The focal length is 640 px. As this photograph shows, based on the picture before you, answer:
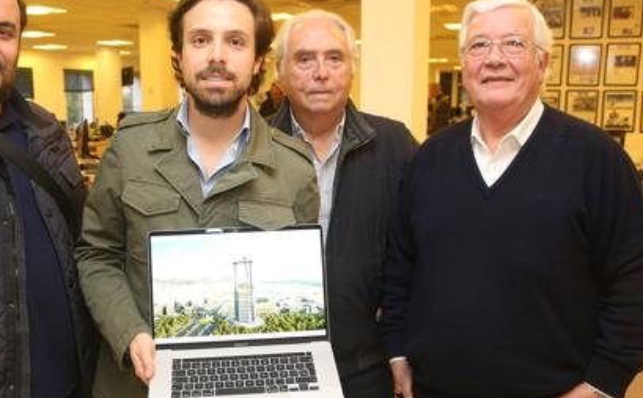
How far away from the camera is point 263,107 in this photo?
19.8ft

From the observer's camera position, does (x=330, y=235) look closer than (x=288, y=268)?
No

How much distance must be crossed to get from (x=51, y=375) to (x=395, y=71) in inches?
134

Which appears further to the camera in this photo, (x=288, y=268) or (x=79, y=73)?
(x=79, y=73)

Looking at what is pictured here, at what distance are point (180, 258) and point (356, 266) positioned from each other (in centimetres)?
54

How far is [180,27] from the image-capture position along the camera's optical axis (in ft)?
4.82

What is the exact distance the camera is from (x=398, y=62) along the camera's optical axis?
4.35 metres

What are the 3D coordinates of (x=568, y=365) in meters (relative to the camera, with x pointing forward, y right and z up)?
(1.46, 0.54, -0.37)

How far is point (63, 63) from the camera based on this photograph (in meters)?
18.1

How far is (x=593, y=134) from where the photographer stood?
146 cm

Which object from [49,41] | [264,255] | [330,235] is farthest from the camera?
[49,41]

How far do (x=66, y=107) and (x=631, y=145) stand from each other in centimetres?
1536

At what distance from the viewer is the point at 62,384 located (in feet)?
4.72

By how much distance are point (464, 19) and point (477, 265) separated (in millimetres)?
604

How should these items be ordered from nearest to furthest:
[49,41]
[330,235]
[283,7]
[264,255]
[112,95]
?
1. [264,255]
2. [330,235]
3. [283,7]
4. [49,41]
5. [112,95]

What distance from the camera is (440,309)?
1.50 m

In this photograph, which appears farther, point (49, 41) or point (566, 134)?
point (49, 41)

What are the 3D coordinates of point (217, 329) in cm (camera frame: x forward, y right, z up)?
(136, -23, -28)

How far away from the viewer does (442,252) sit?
1507 mm

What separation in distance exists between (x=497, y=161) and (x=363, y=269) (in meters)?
0.45

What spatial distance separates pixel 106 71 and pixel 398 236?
18.1 metres

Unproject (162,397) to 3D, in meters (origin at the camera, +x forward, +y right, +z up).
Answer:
(1.23, -0.32, -0.40)

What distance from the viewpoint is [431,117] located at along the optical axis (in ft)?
35.2
